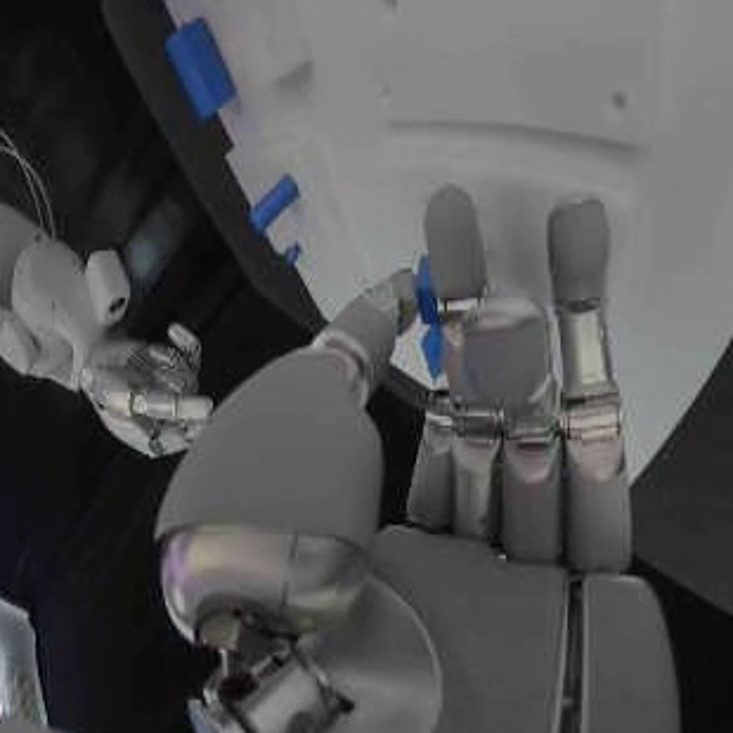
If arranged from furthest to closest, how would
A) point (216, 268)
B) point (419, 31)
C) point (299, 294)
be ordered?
point (216, 268)
point (299, 294)
point (419, 31)

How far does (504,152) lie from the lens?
0.10m

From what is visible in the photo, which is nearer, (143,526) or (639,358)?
(639,358)

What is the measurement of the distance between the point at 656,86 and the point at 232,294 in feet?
5.86

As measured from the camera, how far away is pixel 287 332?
127.5 cm

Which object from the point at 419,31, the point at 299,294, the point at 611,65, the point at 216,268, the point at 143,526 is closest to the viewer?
the point at 611,65

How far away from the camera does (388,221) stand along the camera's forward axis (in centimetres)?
18.7

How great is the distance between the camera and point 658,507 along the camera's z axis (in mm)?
180

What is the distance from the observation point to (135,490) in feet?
3.81

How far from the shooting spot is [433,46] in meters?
0.09

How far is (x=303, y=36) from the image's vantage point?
0.420 ft

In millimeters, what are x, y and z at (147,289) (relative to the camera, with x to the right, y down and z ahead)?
(-1044, -275, 1336)

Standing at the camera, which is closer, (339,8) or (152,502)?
(339,8)

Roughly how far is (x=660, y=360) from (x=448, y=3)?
0.15 meters

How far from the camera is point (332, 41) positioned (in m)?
0.12

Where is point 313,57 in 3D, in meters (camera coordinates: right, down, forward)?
(-0.030, -0.125, 0.135)

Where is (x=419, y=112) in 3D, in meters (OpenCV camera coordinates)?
(0.021, -0.085, 0.118)

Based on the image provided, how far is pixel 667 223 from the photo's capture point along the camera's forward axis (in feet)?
0.24

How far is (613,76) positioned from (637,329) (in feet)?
0.29

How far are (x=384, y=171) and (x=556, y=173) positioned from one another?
92 millimetres

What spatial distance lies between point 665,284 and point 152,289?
172.5cm

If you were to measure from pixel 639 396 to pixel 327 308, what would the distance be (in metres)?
0.28

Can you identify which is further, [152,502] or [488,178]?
[152,502]
